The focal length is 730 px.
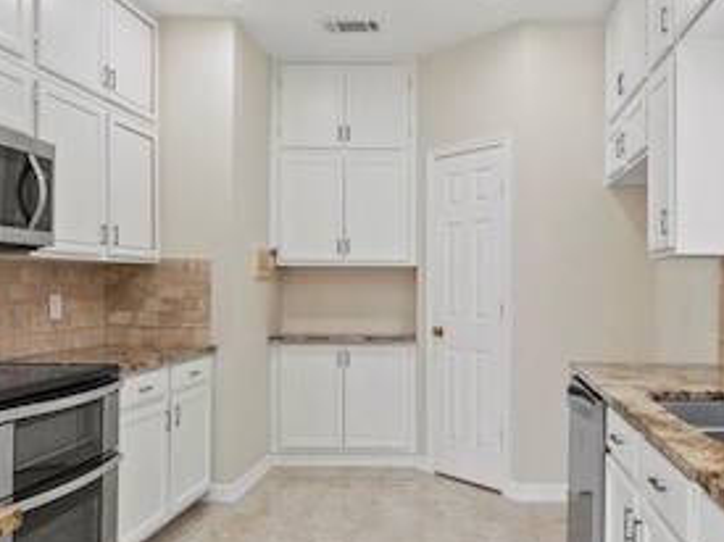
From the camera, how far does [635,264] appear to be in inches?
153

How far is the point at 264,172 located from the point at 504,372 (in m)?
1.99

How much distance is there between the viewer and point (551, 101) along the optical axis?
13.2ft

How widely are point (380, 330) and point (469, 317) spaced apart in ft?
3.26

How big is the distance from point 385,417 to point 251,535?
138cm

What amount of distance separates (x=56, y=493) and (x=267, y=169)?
2.69 metres

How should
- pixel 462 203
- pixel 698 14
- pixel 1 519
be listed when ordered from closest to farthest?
pixel 1 519 → pixel 698 14 → pixel 462 203

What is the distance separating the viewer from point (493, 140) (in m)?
4.21

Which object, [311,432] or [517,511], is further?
[311,432]

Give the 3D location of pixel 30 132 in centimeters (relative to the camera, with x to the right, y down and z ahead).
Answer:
(-128, -54, 317)

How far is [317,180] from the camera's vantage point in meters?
4.90

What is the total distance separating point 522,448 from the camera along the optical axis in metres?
3.95

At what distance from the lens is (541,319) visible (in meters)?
3.96

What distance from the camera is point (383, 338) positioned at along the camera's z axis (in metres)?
4.76

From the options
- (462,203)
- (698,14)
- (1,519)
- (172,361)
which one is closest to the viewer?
(1,519)

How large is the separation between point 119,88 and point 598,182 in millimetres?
2526

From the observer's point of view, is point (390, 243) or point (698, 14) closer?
point (698, 14)

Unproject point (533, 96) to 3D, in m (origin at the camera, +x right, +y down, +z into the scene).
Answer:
(0.99, -0.98, 4.02)

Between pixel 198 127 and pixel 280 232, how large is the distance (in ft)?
3.21

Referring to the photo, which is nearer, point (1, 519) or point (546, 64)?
point (1, 519)

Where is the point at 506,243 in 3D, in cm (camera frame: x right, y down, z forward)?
(85, -16, 410)

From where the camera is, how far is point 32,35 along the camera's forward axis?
3196 millimetres

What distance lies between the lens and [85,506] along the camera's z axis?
280 centimetres
